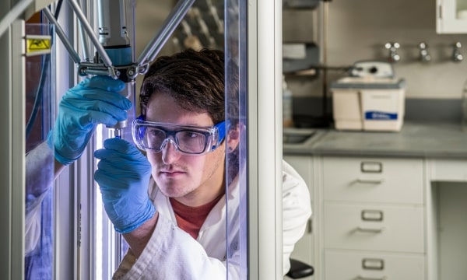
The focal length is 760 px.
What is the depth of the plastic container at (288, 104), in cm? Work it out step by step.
Edges: (283, 75), (284, 127)
Physical size ≈ 24.2 cm
Size in the image = √((284 - 283)² + (127 - 75)²) = 52 px
Distance from the camera = focal length × physical size / size in the image = 760 × 24.2 / 52 = 353.7 cm
